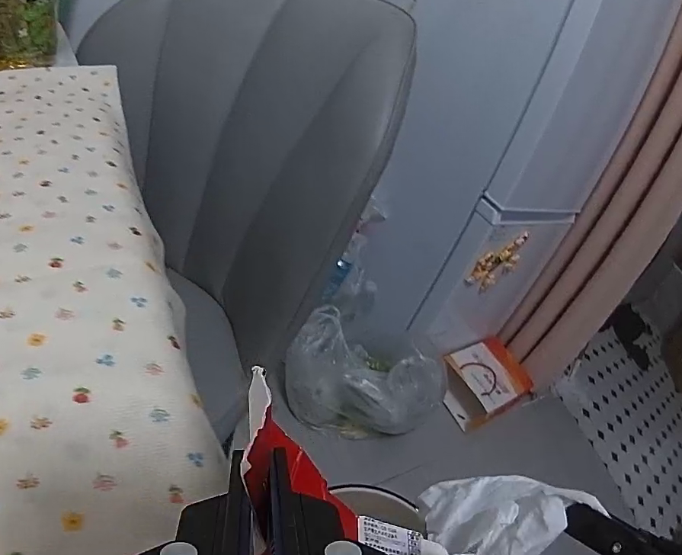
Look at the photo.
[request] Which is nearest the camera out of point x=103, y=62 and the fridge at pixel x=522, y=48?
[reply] Point x=103, y=62
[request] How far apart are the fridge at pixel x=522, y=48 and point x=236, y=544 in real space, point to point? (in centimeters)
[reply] About 95.5 cm
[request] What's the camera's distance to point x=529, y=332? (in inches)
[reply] About 53.5 in
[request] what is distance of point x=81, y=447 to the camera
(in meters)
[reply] About 0.146 m
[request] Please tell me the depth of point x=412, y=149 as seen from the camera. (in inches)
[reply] About 42.0 in
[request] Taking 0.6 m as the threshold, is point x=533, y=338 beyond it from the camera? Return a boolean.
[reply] True
